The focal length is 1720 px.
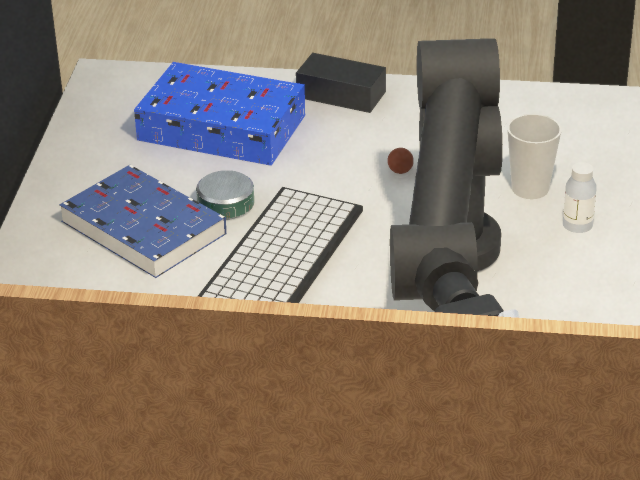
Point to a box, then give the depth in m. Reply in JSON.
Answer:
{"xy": [342, 82], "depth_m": 2.729}

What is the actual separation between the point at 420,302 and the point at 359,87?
498 mm

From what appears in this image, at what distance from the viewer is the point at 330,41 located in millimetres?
4461

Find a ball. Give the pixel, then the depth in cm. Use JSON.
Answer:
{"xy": [400, 160], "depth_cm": 257.8}

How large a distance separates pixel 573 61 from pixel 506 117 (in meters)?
1.228

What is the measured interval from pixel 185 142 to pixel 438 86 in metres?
0.518

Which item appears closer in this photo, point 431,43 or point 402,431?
point 402,431

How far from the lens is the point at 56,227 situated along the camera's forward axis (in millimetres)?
2509

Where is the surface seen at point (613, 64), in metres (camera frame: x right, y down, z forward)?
(0.666, -0.398, 3.895)

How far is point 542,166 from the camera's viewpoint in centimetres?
250.4

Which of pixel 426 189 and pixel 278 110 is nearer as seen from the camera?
pixel 426 189

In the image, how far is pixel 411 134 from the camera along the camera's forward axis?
269.1 centimetres

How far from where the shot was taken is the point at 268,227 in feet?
8.125

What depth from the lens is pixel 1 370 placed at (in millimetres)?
1816

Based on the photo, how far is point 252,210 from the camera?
253.5 centimetres

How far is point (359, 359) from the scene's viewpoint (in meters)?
1.744

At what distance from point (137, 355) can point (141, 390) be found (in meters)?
0.048

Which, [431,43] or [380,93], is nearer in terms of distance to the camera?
[431,43]

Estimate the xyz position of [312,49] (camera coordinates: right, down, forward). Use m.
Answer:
(-0.019, -0.492, 4.430)
